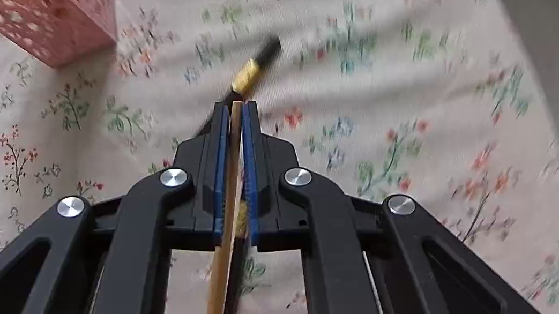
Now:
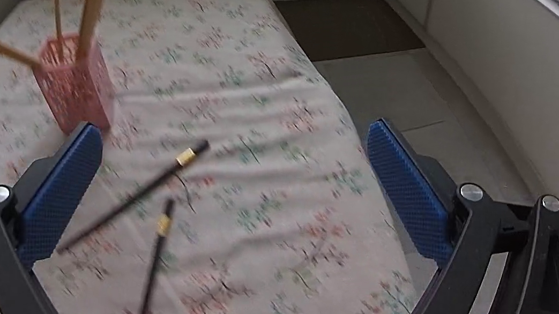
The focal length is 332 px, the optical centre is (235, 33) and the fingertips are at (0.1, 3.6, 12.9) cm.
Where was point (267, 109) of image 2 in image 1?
out of view
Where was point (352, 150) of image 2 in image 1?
[502, 31]
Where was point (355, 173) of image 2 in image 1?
[515, 73]
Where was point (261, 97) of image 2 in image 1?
out of view
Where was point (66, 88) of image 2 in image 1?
[27, 6]
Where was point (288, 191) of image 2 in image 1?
[427, 118]
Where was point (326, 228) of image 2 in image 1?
[488, 180]
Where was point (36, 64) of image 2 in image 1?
out of view
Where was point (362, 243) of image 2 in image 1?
[532, 197]
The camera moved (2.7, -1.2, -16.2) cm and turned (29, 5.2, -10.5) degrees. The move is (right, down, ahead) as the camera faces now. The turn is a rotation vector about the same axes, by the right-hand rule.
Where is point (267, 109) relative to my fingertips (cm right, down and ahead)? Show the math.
Same point in image 1: out of view, so can't triangulate
Depth by eye ≈ 37.3 cm
Right of the camera ≈ 3.7 cm
Down from the camera ≈ 8.7 cm
From the fingertips = (right, down, depth) − fingertips = (3.7, 8.7, 37.3) − (0.1, 3.6, 12.9) = (3.6, 5.1, 24.4) cm
Would closing now pinch that exact spot? no
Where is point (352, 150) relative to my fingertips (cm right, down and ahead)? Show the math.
Same point in image 1: (502, 31)
Lens distortion: too large to triangulate
Depth by eye ≈ 30.7 cm
Right of the camera ≈ 11.9 cm
Down from the camera ≈ 11.9 cm
From the fingertips = (right, down, depth) − fingertips = (11.9, 11.9, 30.7) − (0.1, 3.6, 12.9) = (11.8, 8.3, 17.8) cm
Would closing now pinch that exact spot? no
